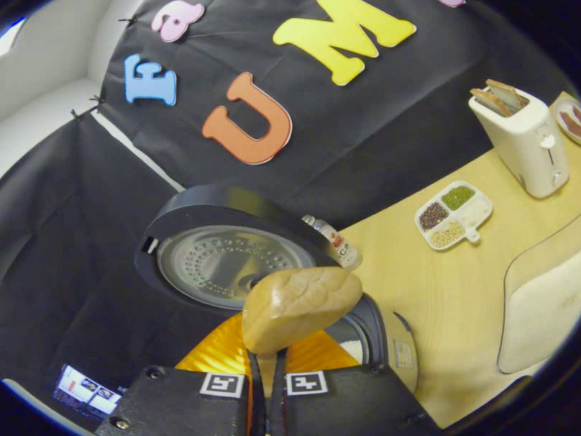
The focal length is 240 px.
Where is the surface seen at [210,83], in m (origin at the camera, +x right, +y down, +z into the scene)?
(-0.238, -0.487, 0.586)

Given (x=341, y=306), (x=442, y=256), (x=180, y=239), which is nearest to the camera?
(x=341, y=306)

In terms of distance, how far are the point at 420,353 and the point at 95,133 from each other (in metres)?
1.33

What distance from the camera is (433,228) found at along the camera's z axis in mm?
429

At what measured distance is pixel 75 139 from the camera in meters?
0.70

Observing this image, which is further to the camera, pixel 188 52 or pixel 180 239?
pixel 188 52

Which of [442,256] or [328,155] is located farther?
[328,155]

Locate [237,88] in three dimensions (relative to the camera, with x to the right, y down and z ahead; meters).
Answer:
(-0.148, -0.451, 0.593)

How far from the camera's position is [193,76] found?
572mm

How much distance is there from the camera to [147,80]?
0.58m

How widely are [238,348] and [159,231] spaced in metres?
0.15

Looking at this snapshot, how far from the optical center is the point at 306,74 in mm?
542

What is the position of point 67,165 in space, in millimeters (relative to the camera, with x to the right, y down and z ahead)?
(-1146, -318, 742)

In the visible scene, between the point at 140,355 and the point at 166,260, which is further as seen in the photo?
the point at 140,355

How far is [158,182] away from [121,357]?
0.89 m

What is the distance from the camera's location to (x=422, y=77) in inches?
16.73

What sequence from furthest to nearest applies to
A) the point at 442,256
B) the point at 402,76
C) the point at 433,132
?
the point at 433,132, the point at 402,76, the point at 442,256

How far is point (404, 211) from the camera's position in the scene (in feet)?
1.91

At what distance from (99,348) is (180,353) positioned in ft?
1.25

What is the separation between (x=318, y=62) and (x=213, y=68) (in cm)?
33.0

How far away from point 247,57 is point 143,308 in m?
1.17

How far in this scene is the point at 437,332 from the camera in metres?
0.26

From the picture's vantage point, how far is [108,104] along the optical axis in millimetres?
621
